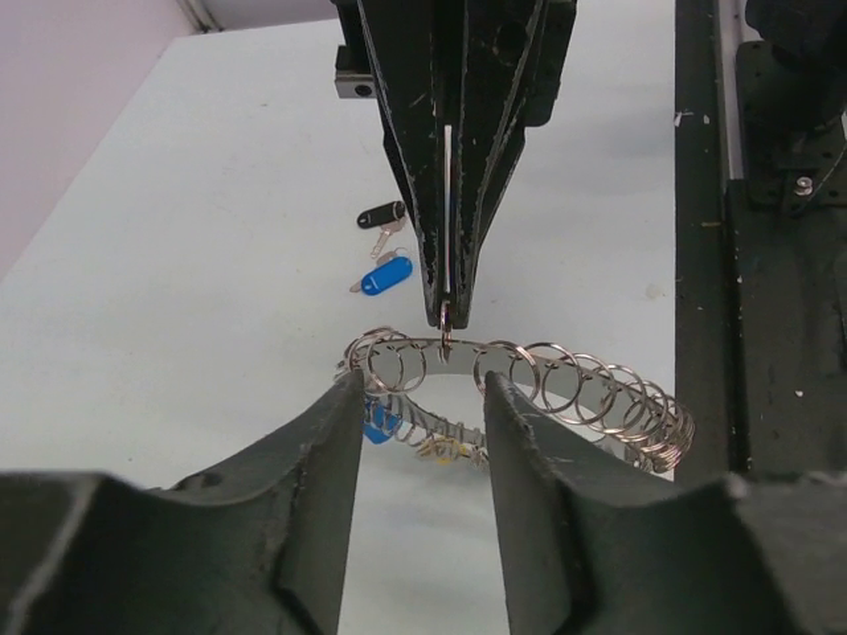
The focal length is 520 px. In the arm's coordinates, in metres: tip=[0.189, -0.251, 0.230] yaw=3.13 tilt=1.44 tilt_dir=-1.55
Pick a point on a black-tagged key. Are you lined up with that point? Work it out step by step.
Black-tagged key: at (389, 212)
Spot straight below the gripper: (510, 524)
Error right in the image ~ -0.088 m
Error up in the image ~ 0.279 m
Image right, in the arm's axes = (cos(yaw), sin(yaw)) = (cos(3.13), sin(3.13)) = (-1.000, 0.012)
Image up, in the arm's axes = (-sin(yaw), cos(yaw)) = (-0.012, -1.000)
Move = error right * image right + error up * image up = -0.088 * (-1.000, 0.012) + 0.279 * (-0.012, -1.000) = (0.085, -0.280) m
Target = tip + move = (0.189, -0.251) + (0.085, -0.280) = (0.274, -0.531) m
Distance to move = sqrt(0.085**2 + (-0.280)**2) = 0.293 m
Lined up (within 0.02 m)? 0.293 >= 0.02, so no
